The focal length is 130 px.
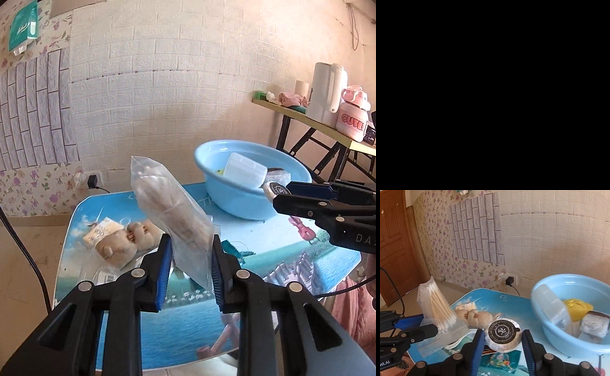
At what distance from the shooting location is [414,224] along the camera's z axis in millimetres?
1641

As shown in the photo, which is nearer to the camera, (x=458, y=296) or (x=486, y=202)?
(x=486, y=202)

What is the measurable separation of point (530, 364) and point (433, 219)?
171.7 cm

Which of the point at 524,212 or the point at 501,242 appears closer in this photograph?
the point at 524,212

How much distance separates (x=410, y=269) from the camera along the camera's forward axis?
1888 millimetres

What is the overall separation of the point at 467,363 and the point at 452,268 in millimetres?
1555

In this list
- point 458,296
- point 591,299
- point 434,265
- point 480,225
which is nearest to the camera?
point 591,299

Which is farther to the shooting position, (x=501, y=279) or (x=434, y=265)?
(x=434, y=265)

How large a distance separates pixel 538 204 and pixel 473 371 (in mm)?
820

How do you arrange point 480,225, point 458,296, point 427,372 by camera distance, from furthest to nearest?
point 458,296 > point 480,225 > point 427,372

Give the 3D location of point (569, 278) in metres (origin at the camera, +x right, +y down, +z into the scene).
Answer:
(0.209, -0.019, 0.310)

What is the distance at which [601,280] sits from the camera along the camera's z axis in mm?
562

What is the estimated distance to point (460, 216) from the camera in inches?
40.90

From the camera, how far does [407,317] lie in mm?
147

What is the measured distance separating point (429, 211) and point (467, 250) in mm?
850

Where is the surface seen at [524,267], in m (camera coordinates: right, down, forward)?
(0.209, -0.114, 0.902)

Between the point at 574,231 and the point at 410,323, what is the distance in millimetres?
791

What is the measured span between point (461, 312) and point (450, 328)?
132mm

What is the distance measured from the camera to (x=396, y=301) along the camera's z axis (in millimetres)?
1719

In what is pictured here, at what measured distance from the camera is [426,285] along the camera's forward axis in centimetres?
16.8

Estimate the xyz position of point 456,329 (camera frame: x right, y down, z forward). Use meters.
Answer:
(-0.057, 0.066, 0.169)

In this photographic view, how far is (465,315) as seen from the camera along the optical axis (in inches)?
11.49

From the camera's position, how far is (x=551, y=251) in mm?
719
